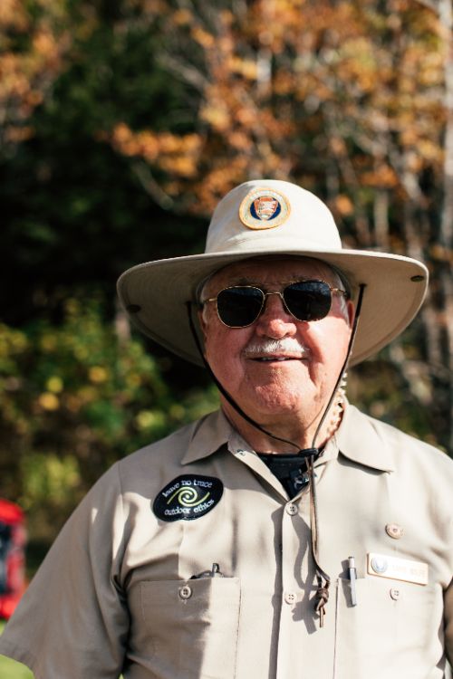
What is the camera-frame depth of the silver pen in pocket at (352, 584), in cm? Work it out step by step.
Edge pixels: (351, 556), (354, 606)
Actual span parallel to the image plane ≈ 5.1 cm
Span in pixels = sqrt((354 - 351)^2 + (606 - 556)^2) = 50 px
Focal length ≈ 1820 px
Distance = focal length * actual span / span in pixels = 1820 * 5.1 / 50 = 185.6 cm
